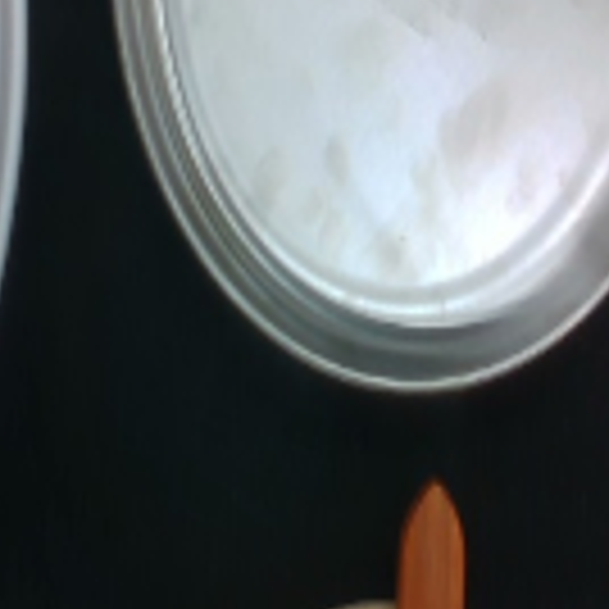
**Question:** what depth is the plate located at x=415, y=84 at
A rough figure will do. Say it as you would aloud.
**Answer:** Thirty-two centimetres.

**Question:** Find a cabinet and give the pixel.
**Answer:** No cabinet visible.

**Question:** How far from the camera would you say pixel x=438, y=452 is? A rough figure will do. Say it as you would aloud.
**Answer:** Thirty-two centimetres.

